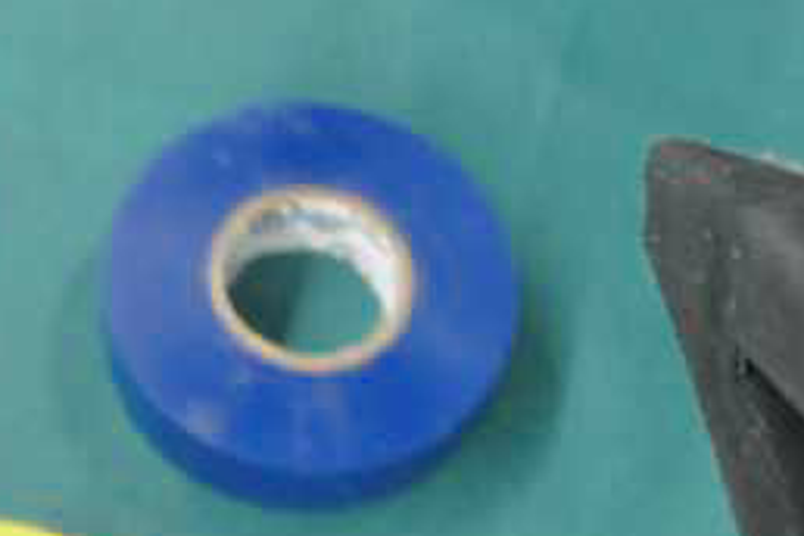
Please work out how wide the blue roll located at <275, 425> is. 7.1 cm
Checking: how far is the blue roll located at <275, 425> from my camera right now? 33.5 cm
